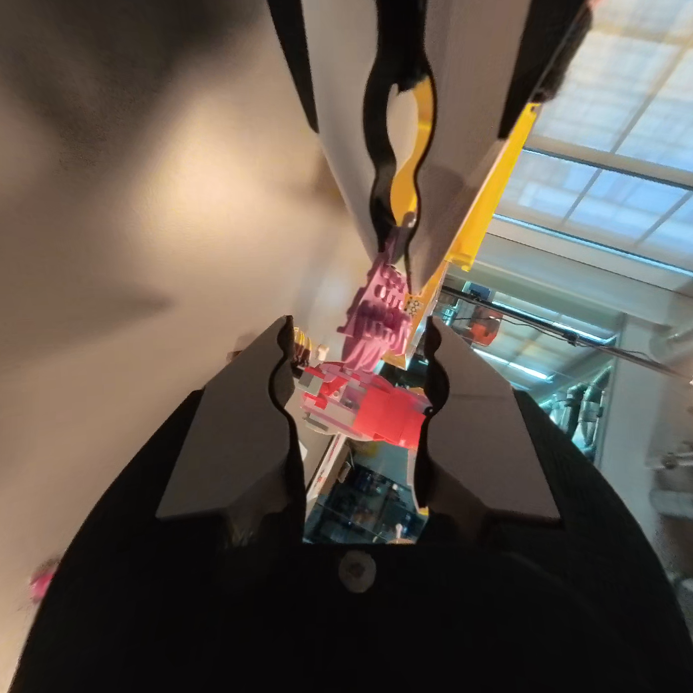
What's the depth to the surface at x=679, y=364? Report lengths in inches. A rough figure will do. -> 111 in
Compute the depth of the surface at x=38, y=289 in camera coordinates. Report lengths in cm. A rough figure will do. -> 9 cm
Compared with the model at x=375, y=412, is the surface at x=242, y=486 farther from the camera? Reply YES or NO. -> NO
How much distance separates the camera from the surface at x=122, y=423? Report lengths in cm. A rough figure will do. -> 14 cm
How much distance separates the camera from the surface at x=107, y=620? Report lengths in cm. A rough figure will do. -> 5 cm
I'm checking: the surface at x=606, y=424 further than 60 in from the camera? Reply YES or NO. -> YES
